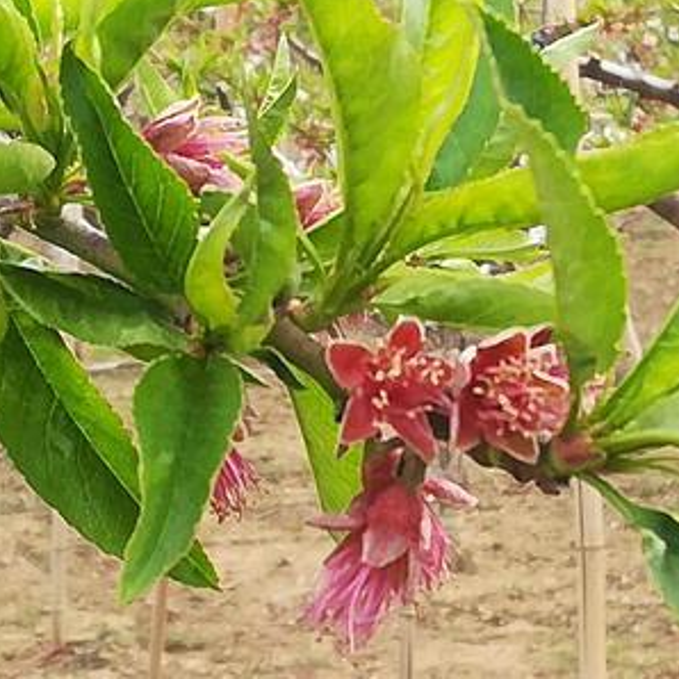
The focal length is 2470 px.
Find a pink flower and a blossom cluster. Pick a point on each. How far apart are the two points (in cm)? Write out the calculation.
Pink flower: pixel (383, 552), depth ~ 42.4 cm
Blossom cluster: pixel (397, 475), depth ~ 42.4 cm
Offset in the image plane ~ 1.3 cm
Depth offset = 42.4 - 42.4 = 0.0 cm
Distance = sqrt(offset in the image plane**2 + depth offset**2) = sqrt(1.3**2 + 0.0**2) = 1.3 cm
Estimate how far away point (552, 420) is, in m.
0.417
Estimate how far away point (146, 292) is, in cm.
44.2
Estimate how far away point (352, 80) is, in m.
0.406
